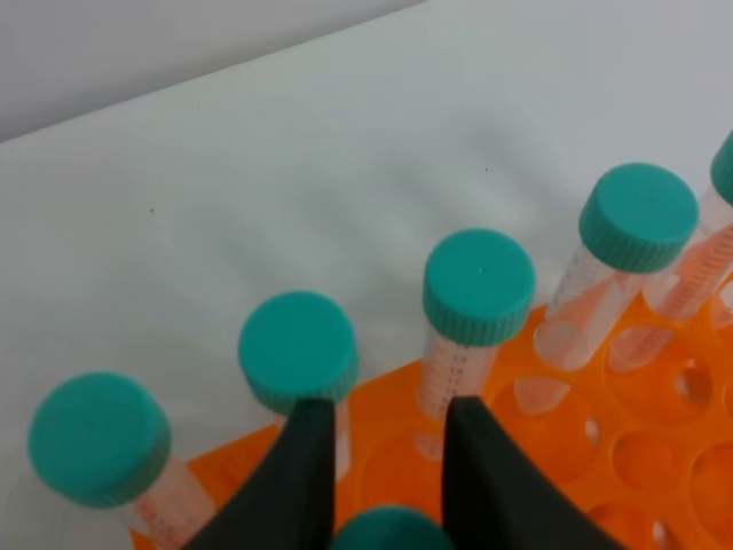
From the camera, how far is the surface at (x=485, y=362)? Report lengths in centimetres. 15 cm
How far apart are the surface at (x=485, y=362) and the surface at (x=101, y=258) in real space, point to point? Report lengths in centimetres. 18 cm
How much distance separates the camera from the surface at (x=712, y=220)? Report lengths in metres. 0.16 m
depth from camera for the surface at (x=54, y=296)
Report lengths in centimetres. 26 cm
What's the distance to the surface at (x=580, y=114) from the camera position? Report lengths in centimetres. 32 cm
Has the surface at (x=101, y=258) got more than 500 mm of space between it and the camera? no
